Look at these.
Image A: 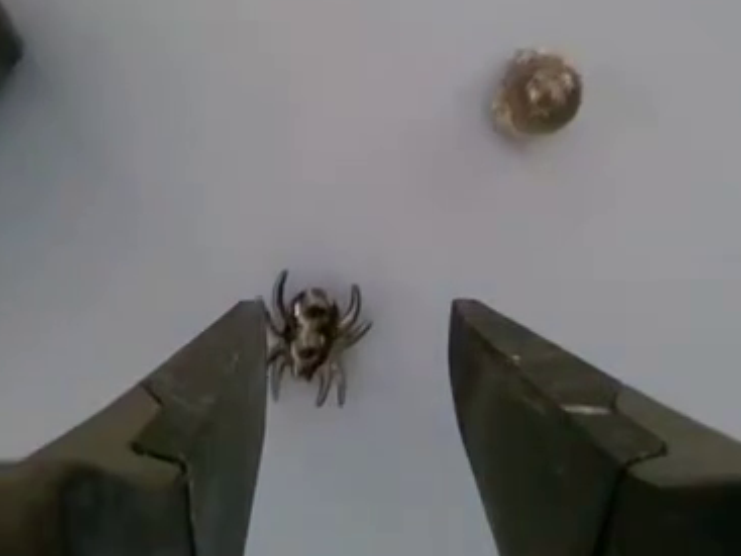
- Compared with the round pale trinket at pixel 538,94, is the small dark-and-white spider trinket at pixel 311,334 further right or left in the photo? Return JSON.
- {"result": "left"}
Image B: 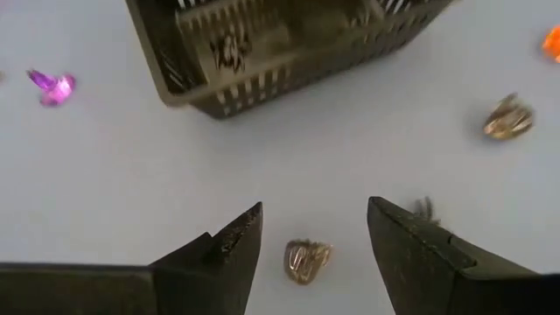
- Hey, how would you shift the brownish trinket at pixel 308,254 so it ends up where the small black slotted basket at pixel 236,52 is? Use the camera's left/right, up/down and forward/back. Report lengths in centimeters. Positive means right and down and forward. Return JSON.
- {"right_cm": -4.2, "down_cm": -11.4, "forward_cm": 4.4}
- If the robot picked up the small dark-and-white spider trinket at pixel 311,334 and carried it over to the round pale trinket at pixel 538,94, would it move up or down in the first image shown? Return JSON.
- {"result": "up"}
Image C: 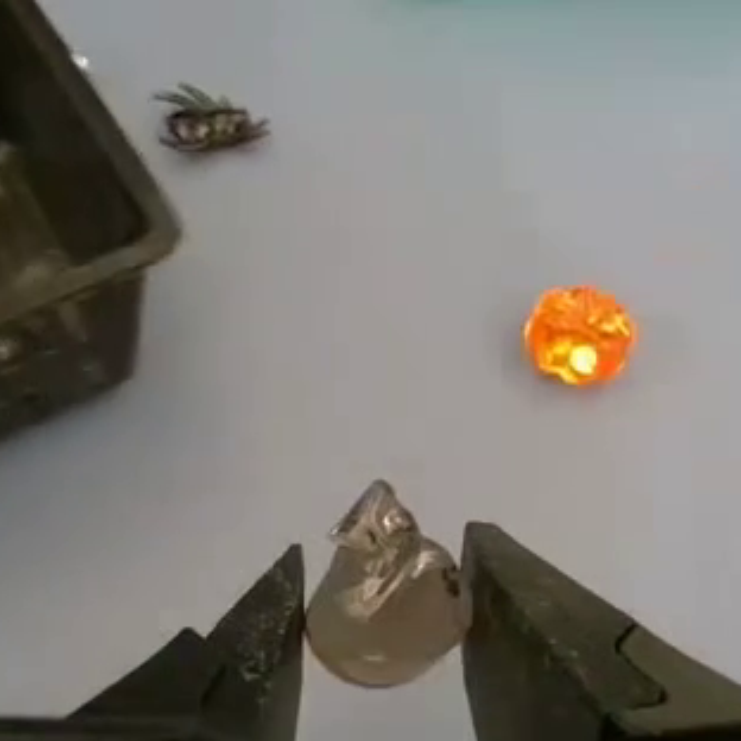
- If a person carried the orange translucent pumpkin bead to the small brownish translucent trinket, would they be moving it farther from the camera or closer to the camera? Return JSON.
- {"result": "closer"}
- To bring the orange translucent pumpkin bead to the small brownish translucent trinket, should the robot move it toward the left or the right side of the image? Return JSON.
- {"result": "left"}
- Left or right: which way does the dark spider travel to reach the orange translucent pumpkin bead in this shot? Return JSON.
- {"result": "right"}
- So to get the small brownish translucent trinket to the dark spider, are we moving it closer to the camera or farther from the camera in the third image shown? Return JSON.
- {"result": "farther"}
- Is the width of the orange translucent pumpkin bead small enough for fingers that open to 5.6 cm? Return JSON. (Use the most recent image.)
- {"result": true}
